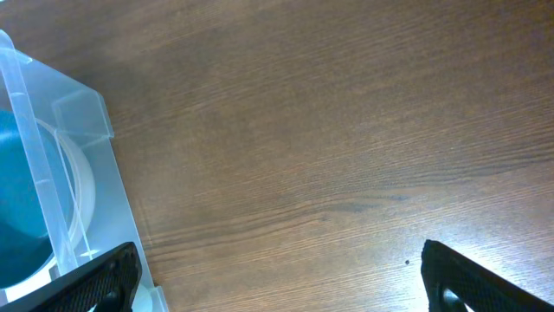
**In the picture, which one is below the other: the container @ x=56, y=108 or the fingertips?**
the fingertips

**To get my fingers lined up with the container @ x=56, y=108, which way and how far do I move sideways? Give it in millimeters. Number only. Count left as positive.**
230

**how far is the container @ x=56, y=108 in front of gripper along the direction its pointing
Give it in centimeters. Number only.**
21.2

